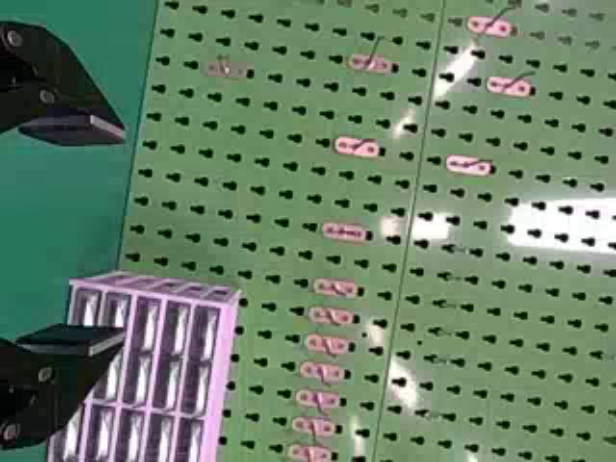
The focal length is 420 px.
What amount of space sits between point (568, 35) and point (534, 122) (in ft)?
0.545

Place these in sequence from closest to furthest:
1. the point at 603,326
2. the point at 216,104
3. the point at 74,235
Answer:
1. the point at 74,235
2. the point at 216,104
3. the point at 603,326

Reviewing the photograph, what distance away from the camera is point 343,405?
0.759 metres

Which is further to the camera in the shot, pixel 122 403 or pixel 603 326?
pixel 603 326

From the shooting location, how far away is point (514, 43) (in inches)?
29.27

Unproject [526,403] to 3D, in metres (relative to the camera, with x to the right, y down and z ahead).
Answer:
(0.392, 0.309, 0.747)

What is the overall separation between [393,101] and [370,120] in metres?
0.053

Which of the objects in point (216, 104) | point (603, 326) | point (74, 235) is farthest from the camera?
point (603, 326)

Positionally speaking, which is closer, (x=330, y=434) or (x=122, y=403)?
(x=122, y=403)

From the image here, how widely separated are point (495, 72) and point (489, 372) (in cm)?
53.5

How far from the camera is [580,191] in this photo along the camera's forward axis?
0.749 meters

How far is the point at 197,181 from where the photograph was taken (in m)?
0.764

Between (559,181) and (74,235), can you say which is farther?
(559,181)

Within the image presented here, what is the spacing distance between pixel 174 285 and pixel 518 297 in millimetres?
597

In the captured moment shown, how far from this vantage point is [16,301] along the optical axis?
1.509 feet

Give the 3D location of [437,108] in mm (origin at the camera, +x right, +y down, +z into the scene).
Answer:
(229, -216, 738)

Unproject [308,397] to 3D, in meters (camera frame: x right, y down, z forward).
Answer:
(0.001, 0.295, 0.734)

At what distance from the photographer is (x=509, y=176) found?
74.4 cm

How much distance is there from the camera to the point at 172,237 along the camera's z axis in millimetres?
729

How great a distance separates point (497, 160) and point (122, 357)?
27.15 inches

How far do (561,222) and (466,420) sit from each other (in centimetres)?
39.3

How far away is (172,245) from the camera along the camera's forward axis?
72.5 cm

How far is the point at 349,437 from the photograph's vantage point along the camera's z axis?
0.737m
